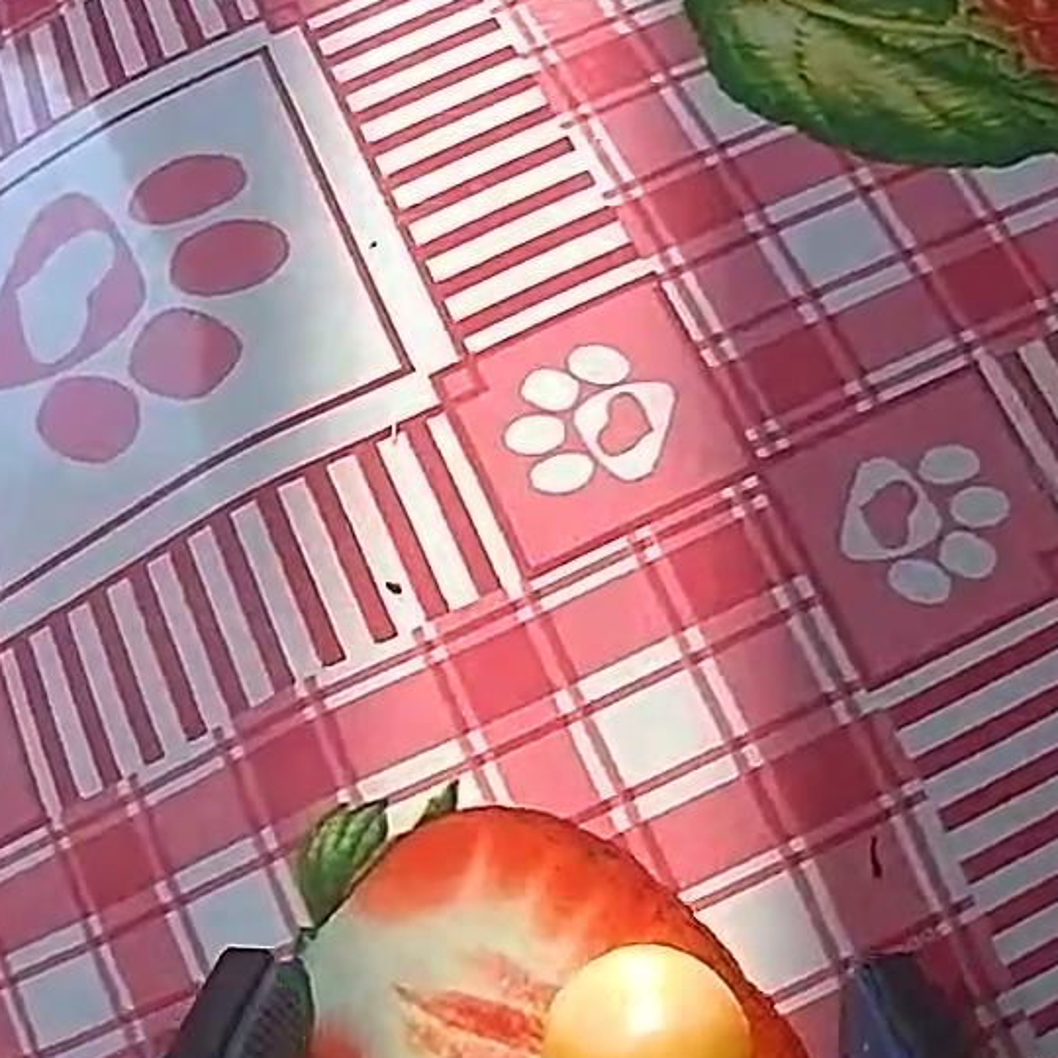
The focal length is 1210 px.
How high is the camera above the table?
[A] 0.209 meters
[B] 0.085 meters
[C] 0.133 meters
[C] 0.133 meters
